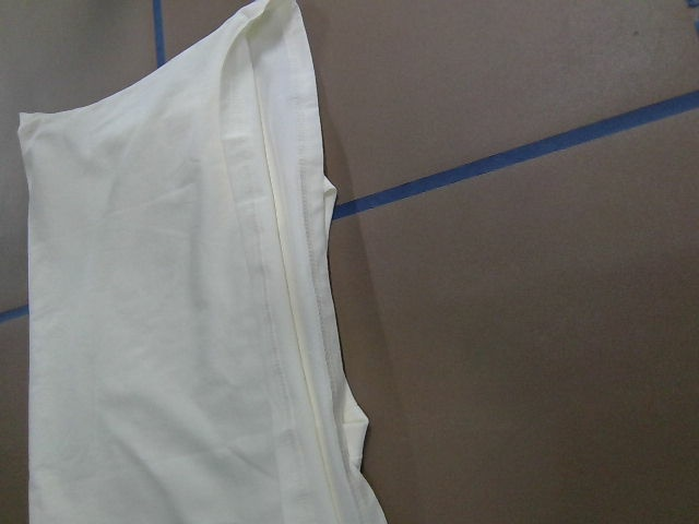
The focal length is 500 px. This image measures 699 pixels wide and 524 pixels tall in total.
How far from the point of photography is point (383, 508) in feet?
1.016

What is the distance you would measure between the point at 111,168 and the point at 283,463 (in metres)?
0.314

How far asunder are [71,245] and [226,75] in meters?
0.216

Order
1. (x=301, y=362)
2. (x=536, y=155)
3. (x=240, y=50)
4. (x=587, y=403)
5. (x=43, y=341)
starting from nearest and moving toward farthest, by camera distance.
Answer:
(x=587, y=403) → (x=536, y=155) → (x=301, y=362) → (x=240, y=50) → (x=43, y=341)

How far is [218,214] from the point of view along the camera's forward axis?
0.403 m

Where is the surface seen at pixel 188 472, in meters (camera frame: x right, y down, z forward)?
(-0.120, 0.156, 0.372)

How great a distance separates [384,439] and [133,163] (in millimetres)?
330

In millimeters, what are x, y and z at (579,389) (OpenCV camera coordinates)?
(126, 71, 278)

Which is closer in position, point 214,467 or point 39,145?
point 214,467

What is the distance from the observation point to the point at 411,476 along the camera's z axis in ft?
1.006

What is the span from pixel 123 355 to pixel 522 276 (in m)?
0.321

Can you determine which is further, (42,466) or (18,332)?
(18,332)

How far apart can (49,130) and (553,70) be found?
486 millimetres

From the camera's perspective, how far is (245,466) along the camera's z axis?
35.4cm

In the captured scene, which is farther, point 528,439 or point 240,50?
point 240,50

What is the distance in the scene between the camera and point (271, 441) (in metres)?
0.349

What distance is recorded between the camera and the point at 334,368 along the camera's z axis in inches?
13.35

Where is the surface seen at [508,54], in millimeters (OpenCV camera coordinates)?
(104, -136, 332)

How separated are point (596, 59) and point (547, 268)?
13.2 centimetres

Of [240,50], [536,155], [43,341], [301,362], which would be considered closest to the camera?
[536,155]

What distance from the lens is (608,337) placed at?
0.911ft

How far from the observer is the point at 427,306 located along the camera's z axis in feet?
1.057

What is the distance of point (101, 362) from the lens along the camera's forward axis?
0.429 metres
